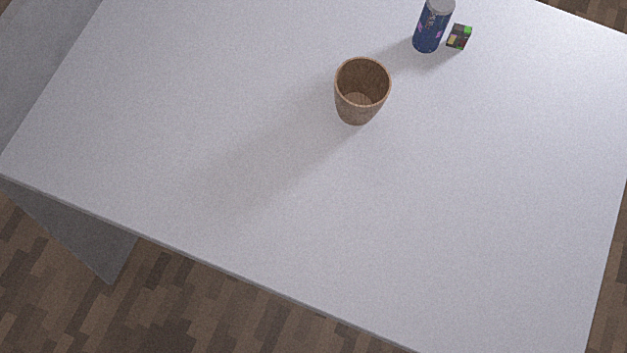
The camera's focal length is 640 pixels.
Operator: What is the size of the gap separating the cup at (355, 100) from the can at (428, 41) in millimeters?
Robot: 129 mm
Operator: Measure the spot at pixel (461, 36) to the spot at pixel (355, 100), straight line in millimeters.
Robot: 241 mm
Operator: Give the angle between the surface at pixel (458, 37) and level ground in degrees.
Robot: 90 deg
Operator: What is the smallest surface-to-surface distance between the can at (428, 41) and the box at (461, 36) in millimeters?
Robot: 15 mm
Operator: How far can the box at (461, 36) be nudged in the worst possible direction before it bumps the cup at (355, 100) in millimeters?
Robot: 184 mm
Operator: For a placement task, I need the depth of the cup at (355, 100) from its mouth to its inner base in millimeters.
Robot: 98 mm
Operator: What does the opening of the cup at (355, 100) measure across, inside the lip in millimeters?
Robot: 92 mm
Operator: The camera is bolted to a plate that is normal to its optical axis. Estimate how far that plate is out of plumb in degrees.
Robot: 68 deg
